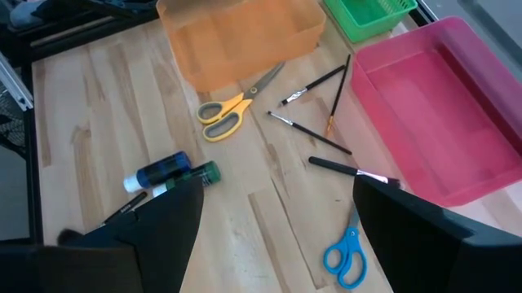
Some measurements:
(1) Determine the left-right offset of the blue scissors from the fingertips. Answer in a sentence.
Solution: Laterally, the blue scissors lies away from the gripper tips by 11.0 centimeters to the right.
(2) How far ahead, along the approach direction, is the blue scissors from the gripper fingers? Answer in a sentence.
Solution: For the fingertips to be even with the blue scissors, the arm must advance 19.8 centimeters.
